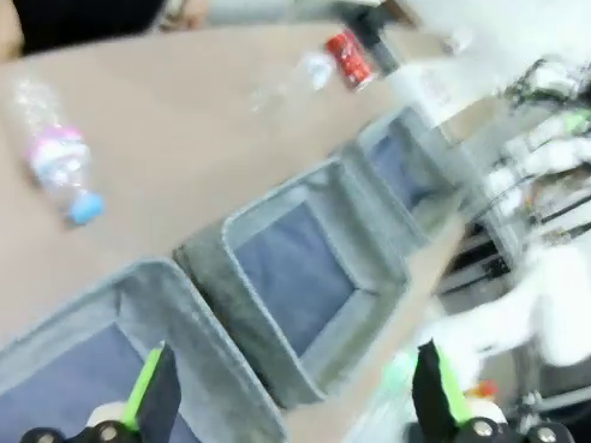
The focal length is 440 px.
In the real scene, the spot at (443, 424) and the spot at (429, 10) are separated by 3.67 m, point to point.
The spot at (7, 357) has a depth from the camera of 0.28 m.
Along the camera's viewing axis, the spot at (63, 123) is 0.42 m out.
The photo places the spot at (443, 424) at a depth of 0.10 m.
